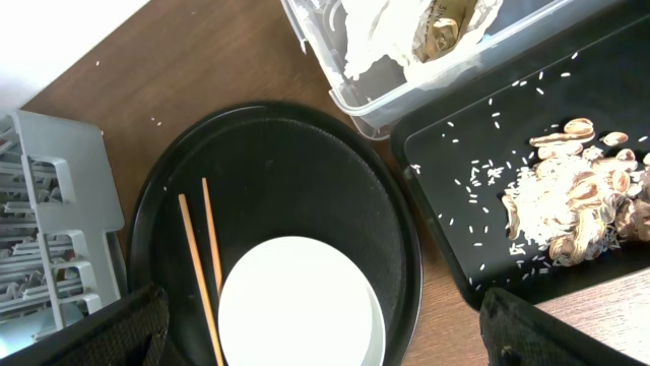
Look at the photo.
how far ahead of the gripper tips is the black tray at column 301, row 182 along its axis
26.4 cm
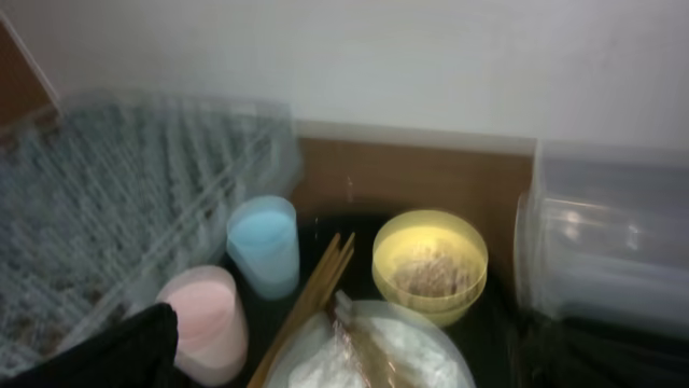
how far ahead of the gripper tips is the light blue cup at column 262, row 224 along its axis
29.2 cm
